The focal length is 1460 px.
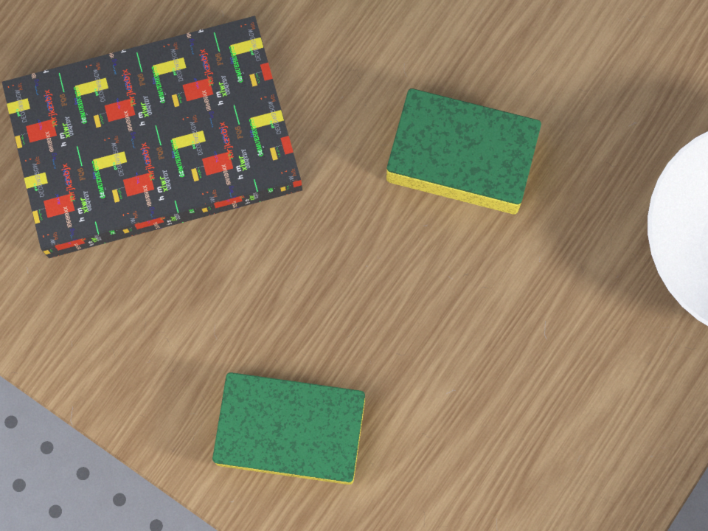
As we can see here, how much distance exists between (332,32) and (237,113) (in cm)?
11.7

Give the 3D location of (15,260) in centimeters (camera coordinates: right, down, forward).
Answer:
(-27.5, -0.4, 118.6)

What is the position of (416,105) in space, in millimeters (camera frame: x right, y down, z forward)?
(50, -129, 1176)

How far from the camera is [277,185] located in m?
1.168

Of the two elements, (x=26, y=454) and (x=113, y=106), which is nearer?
(x=113, y=106)

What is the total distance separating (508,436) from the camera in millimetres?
1149

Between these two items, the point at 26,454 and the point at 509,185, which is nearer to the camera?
the point at 509,185

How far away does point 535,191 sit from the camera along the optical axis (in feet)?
3.924

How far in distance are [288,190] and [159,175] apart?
0.343ft

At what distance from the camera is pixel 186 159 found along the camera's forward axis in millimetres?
1173

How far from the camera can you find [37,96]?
3.893 feet

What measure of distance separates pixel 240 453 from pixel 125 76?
0.322 metres

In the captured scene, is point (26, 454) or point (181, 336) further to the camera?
point (26, 454)

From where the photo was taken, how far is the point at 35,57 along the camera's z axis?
1227 mm

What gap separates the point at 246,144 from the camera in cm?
117.5

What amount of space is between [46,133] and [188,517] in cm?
83.2

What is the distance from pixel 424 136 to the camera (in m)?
1.170
